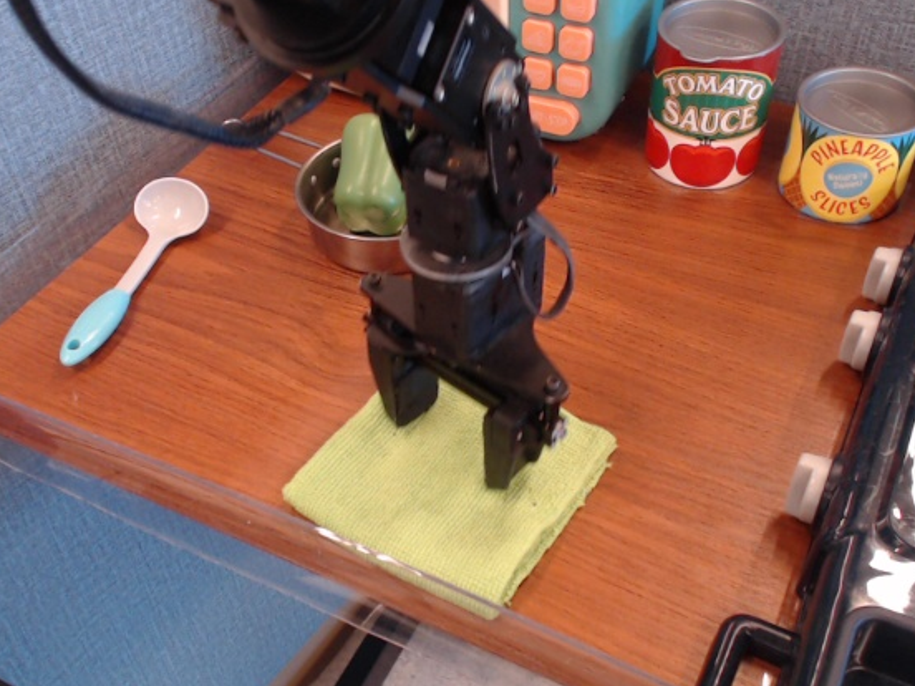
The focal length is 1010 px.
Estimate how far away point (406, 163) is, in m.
0.331
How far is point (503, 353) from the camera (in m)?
0.379
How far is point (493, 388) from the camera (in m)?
0.391
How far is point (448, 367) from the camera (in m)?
0.400
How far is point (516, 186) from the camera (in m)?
0.332
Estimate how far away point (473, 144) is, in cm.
33.8
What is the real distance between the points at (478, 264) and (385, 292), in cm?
7.1
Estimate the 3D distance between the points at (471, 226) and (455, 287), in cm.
2.8
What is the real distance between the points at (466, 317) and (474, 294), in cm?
1.0
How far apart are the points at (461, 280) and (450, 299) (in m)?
0.017
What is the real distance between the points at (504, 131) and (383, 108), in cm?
4.1
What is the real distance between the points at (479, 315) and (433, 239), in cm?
3.5
